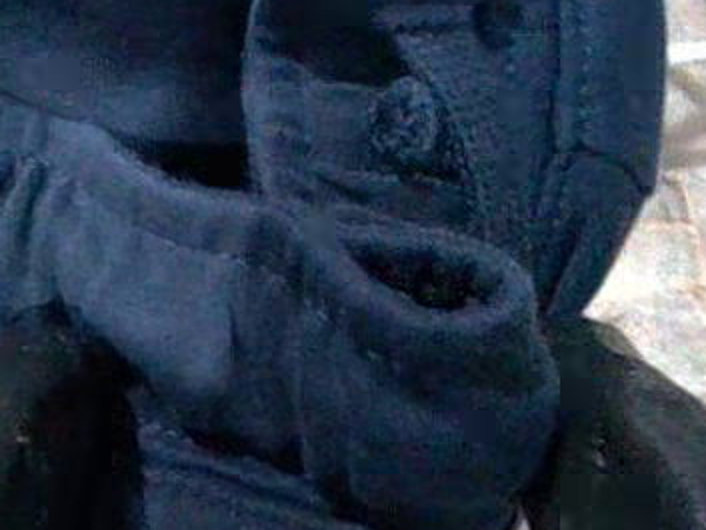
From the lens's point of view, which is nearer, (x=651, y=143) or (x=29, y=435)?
(x=29, y=435)

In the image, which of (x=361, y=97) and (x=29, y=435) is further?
(x=361, y=97)

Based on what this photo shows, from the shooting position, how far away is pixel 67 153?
0.094 metres

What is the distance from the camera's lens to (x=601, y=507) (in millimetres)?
75

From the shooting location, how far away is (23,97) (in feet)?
0.327

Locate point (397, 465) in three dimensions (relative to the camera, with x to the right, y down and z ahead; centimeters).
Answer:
(0.4, 2.0, 8.1)

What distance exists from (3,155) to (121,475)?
4.2 centimetres

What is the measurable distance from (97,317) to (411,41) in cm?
4.7

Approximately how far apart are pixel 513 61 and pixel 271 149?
0.028 meters

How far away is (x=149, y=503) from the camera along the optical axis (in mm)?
87

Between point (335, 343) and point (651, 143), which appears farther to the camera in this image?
point (651, 143)

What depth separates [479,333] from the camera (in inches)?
2.77

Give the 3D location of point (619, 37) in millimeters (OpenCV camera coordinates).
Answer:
(29, -25, 94)

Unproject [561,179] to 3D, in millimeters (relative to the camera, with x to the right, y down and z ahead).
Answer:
(22, -9, 93)

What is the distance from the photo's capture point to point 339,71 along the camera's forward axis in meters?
0.094

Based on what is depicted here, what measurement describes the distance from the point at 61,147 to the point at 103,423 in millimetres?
34

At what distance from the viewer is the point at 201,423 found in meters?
0.088

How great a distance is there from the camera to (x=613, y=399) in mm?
76

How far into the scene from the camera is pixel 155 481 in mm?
88

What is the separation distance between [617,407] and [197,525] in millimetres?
46

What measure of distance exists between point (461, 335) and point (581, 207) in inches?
1.19
